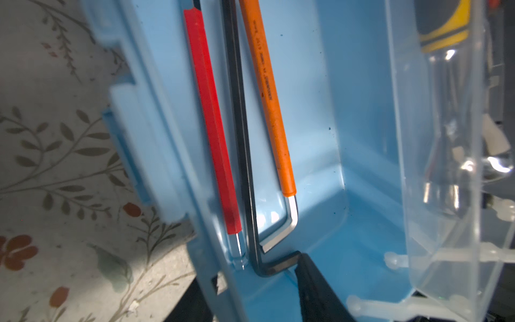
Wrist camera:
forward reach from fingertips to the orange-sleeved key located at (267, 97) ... 0.064 metres
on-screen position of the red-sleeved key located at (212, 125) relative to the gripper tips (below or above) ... above
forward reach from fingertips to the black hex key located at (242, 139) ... 0.051 metres
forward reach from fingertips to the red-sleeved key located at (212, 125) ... 0.047 metres
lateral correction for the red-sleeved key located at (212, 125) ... left
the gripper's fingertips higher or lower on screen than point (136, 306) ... higher
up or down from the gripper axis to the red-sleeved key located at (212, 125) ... up
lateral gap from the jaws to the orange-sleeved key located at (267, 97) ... right 0.008 metres
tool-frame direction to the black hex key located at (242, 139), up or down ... up
